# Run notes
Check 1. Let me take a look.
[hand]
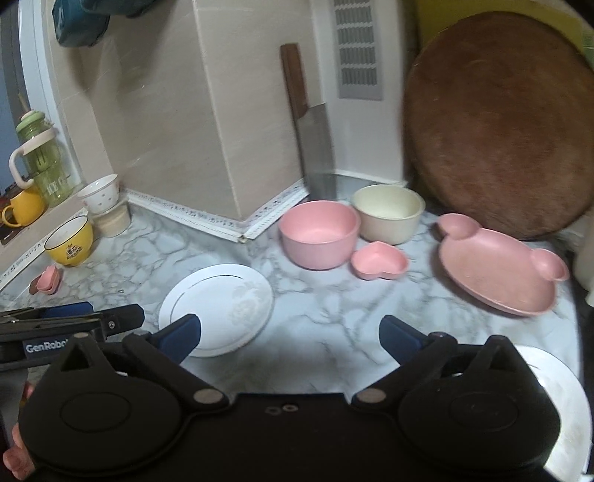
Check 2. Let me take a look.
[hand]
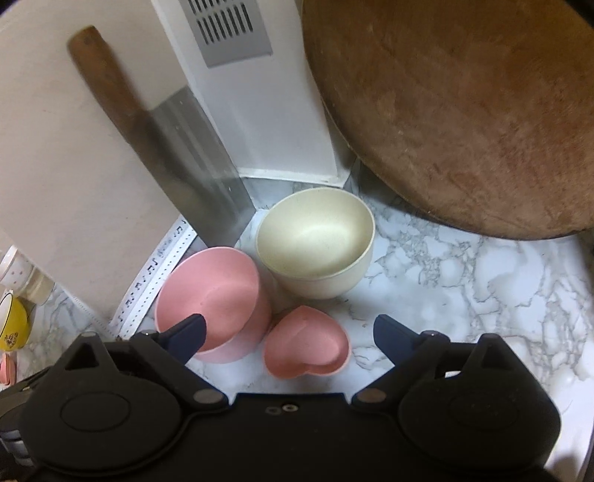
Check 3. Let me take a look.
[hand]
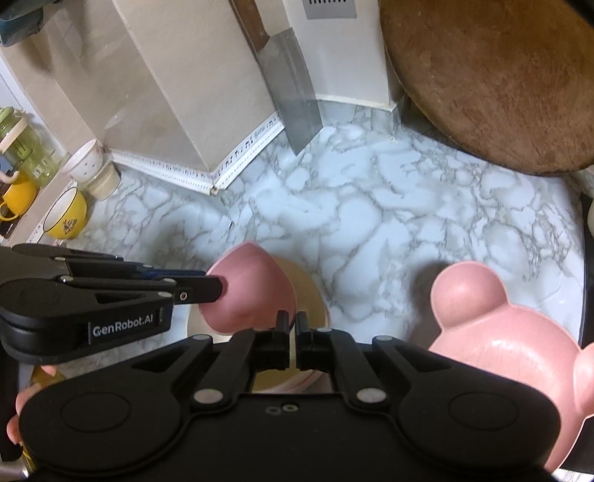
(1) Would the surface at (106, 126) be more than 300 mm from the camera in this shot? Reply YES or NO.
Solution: YES
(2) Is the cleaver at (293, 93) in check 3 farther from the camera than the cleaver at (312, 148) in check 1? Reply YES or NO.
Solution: NO
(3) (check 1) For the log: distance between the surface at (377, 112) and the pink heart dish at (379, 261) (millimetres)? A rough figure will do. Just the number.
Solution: 245
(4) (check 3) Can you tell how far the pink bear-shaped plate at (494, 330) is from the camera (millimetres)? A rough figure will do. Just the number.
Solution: 188
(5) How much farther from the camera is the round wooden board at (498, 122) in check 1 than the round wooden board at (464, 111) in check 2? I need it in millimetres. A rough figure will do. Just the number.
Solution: 121
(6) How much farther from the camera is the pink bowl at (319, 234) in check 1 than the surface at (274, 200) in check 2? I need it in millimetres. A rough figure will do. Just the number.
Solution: 87
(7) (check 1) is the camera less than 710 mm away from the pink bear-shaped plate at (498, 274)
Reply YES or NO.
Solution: YES
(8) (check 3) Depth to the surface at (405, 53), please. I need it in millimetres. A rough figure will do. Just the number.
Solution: 261
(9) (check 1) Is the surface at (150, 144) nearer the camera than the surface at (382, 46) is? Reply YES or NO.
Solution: NO
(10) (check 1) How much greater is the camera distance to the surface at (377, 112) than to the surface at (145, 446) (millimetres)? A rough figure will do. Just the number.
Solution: 362
